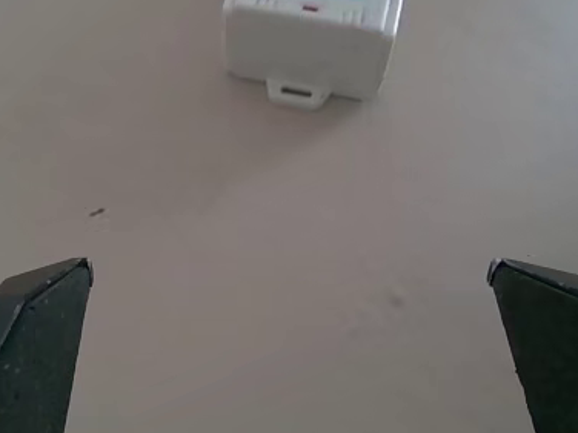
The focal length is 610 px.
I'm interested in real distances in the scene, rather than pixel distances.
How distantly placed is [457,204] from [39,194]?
0.142m

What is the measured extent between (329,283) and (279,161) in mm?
48

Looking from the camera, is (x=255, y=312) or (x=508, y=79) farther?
(x=508, y=79)

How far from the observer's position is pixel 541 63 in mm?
247

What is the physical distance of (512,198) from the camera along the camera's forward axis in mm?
216

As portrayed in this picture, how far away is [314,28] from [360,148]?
4.4 centimetres

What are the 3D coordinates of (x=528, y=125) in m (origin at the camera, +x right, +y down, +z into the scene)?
(0.087, -0.034, 0.232)

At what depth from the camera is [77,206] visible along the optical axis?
0.197 meters

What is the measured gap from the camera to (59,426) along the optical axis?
0.271ft

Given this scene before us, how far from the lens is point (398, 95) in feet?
0.762

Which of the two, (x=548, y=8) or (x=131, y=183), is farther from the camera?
(x=548, y=8)

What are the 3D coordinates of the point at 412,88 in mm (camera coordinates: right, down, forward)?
(46, -48, 235)

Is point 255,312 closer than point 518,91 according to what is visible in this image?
Yes

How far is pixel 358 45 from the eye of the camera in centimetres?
20.9

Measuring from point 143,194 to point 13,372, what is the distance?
0.456ft

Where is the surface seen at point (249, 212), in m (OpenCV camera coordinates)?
(-0.013, -0.001, 0.203)

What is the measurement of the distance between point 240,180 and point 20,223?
0.245 ft

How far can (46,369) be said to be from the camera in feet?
0.254

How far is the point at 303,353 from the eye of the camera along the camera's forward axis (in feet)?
0.592

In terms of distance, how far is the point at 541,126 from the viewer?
0.761 ft
